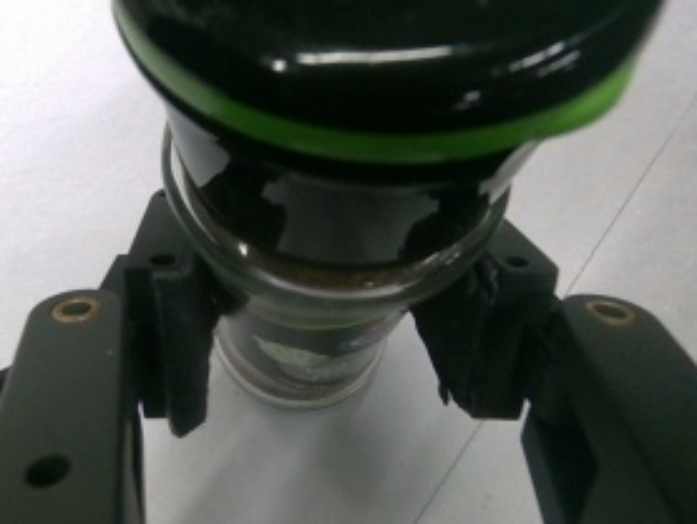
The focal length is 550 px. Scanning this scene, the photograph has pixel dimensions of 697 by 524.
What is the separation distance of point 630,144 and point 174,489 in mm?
159

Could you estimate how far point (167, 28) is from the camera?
31 mm

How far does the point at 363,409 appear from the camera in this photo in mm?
131

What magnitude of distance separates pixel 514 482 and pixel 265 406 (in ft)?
0.20

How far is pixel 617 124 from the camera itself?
0.581 ft

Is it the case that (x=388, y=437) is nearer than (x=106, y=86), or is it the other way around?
(x=388, y=437)

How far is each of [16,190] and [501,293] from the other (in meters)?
0.14

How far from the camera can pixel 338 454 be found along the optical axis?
126 mm

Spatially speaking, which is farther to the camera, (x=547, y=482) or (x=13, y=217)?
(x=13, y=217)

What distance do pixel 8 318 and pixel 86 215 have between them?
34 millimetres

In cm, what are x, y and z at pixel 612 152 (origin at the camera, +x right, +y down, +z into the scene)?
(7.7, -3.2, 17.2)

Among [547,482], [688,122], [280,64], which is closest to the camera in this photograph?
[280,64]

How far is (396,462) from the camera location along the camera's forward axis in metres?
0.13

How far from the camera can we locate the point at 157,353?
62 millimetres

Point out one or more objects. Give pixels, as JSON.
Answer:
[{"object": "glass", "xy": [335, 270]}]

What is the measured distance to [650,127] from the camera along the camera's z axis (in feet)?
0.58

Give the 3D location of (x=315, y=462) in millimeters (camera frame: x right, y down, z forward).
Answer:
(-8, 46, 124)

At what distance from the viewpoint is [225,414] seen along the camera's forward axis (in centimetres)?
12.5
